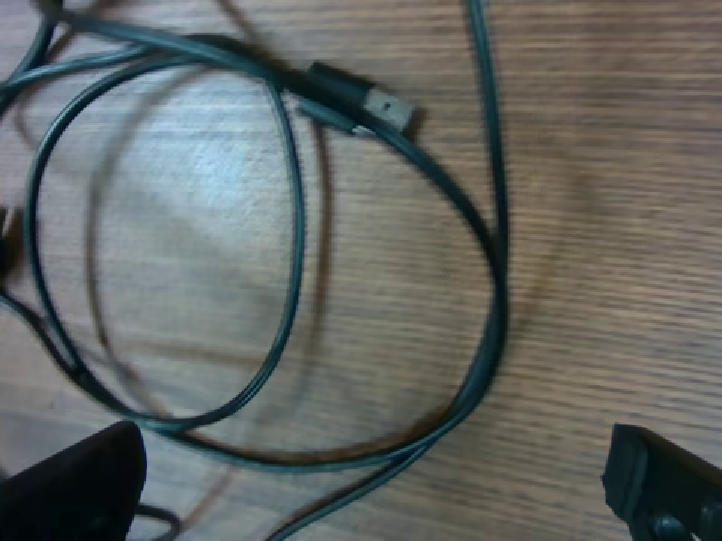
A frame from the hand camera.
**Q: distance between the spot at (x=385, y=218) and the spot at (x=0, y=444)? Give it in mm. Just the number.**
173

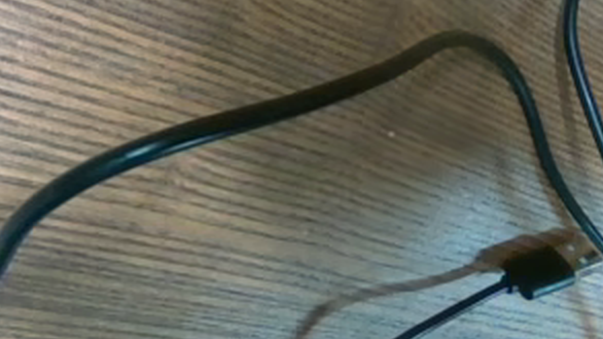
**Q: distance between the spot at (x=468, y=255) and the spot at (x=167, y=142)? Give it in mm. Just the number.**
95

